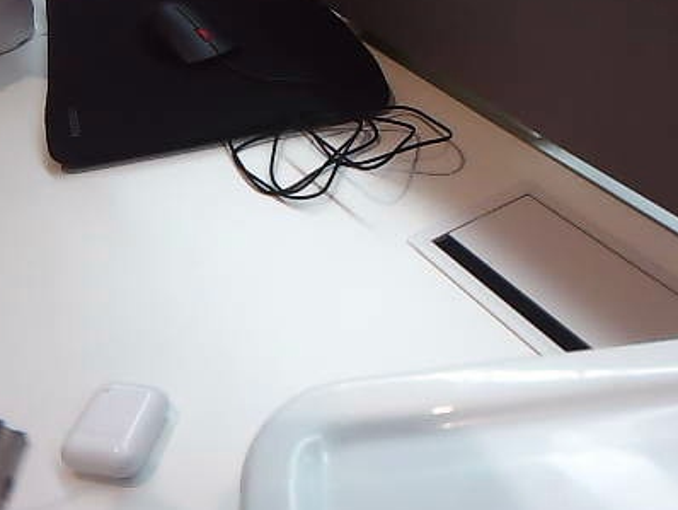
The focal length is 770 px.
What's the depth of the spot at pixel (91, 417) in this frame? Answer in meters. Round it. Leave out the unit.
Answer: 0.43
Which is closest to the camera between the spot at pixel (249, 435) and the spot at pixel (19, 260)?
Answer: spot at pixel (249, 435)
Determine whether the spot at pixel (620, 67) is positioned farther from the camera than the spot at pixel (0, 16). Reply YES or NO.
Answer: NO
